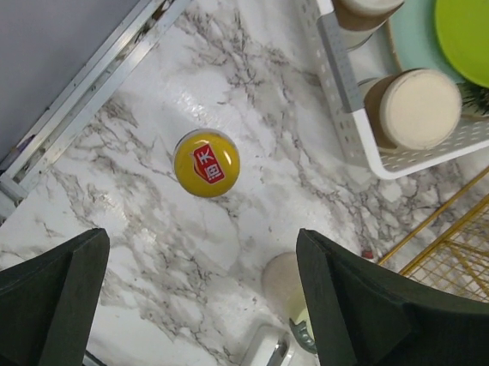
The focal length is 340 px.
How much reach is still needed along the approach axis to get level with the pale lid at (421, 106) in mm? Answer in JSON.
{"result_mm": 146}
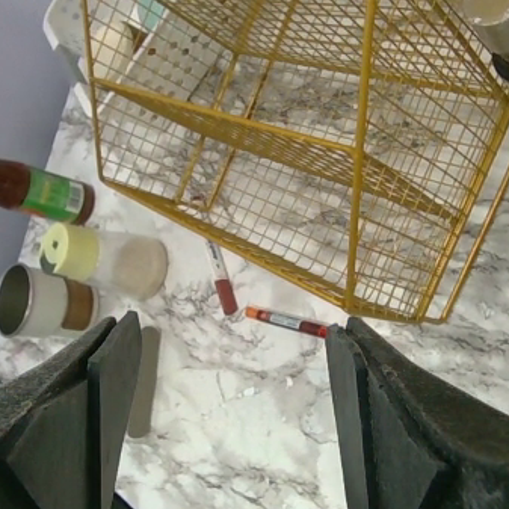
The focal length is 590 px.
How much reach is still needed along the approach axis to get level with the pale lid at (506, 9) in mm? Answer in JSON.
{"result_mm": 144}
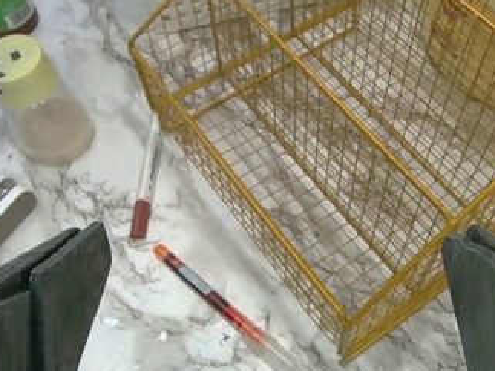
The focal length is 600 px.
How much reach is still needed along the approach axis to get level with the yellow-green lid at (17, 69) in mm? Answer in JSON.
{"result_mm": 255}
